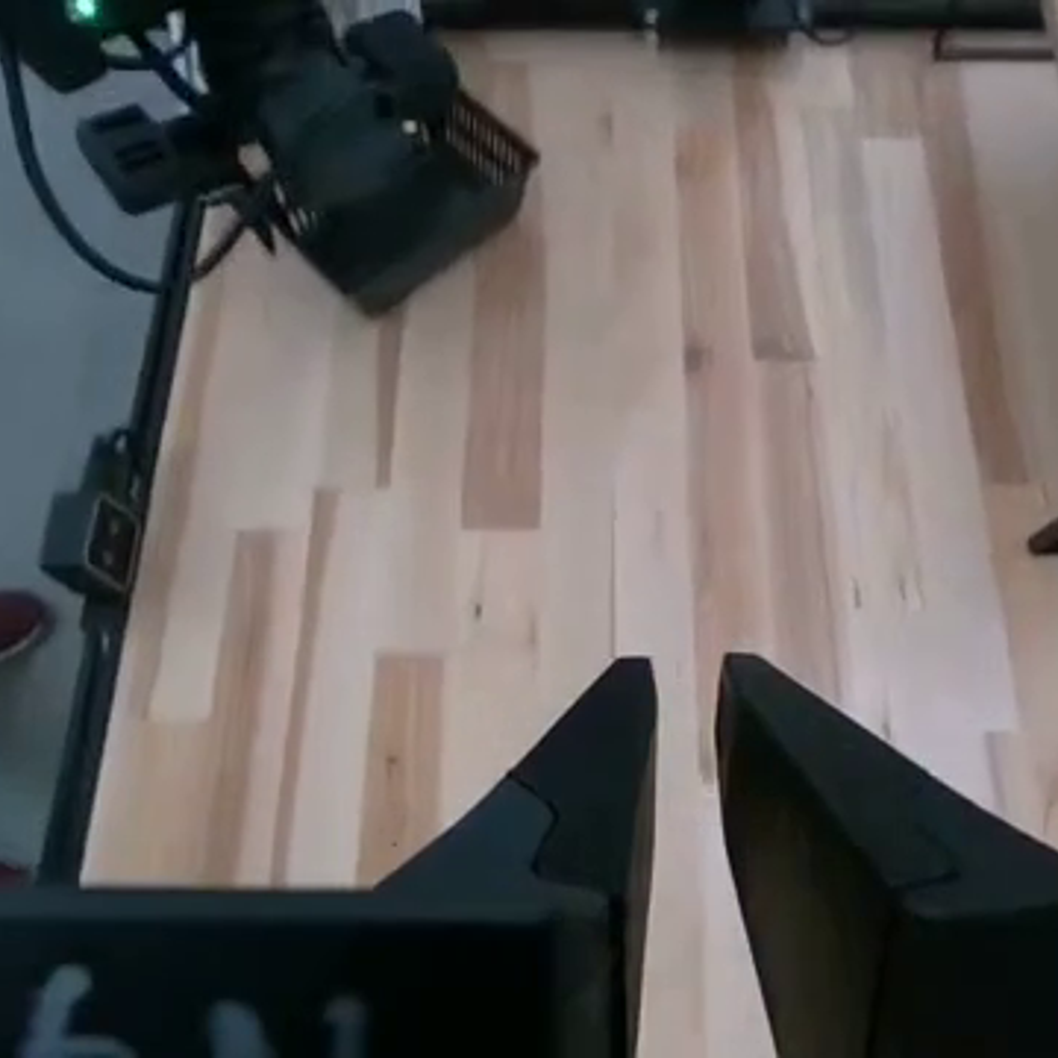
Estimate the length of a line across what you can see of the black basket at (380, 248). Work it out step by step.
Actual size ~ 15.4 cm
Opposite edges: (306, 258), (499, 119)
Apparent size = sqrt((499 - 306)**2 + (258 - 119)**2) = 238 px
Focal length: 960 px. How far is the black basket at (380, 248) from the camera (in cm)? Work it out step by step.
Distance from the camera = focal length * actual size / apparent size = 960 * 15.4 / 238 = 62.1 cm
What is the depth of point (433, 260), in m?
0.61
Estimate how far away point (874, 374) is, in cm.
59.9
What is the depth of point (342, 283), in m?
0.58
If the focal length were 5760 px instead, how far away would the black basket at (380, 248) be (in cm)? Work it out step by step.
Distance from the camera = focal length * actual size / apparent size = 5760 * 15.4 / 238 = 372.7 cm
